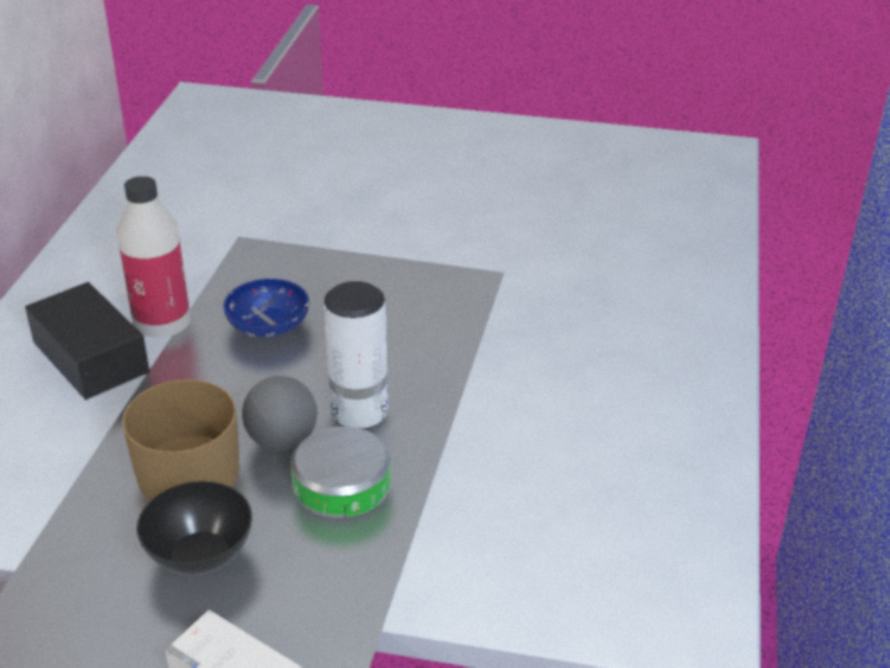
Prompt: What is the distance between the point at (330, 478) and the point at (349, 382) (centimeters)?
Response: 10

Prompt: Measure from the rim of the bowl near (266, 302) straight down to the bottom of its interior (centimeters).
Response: 2

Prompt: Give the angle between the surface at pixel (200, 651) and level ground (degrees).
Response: 0

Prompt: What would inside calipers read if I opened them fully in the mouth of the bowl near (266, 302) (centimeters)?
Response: 8

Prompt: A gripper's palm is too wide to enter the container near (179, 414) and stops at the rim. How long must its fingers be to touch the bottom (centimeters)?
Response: 6

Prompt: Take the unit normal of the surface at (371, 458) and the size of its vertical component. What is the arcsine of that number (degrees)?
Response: 90

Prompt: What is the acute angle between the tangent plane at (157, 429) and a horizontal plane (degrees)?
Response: 87

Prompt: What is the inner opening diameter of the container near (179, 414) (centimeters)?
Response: 9

